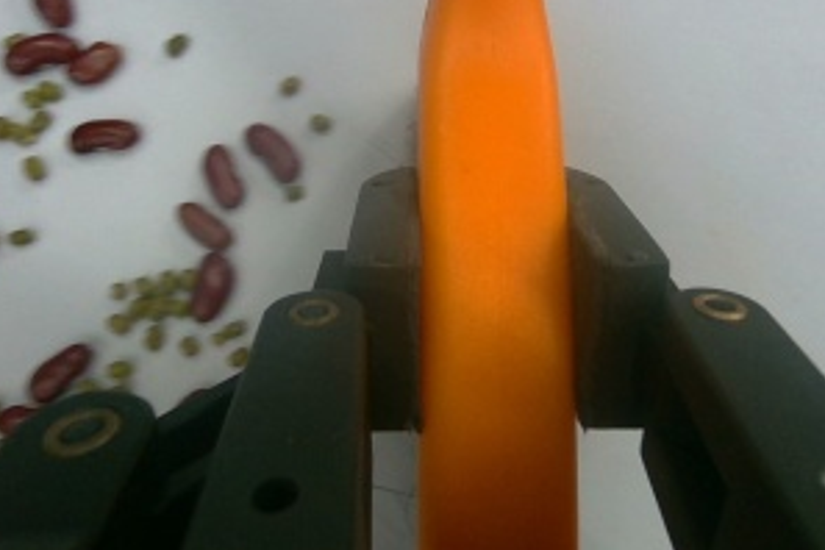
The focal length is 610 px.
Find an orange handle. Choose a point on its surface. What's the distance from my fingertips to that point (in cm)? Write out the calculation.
Where the fingertips would meet: at (482, 259), depth ≈ 11.2 cm
Orange handle: at (495, 290), depth ≈ 8.2 cm
Ahead = object depth - fingertip depth = 8.2 - 11.2 = -3.0 cm
Right of the fingertips ≈ -0.1 cm
Down from the fingertips ≈ 0.2 cm
Distance = √(ahead² + right² + down²) = √((-3.0)² + (-0.1)² + 0.2²) = 3.0 cm
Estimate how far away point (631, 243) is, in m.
0.079
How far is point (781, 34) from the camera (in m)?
0.196
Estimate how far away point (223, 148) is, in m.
0.149
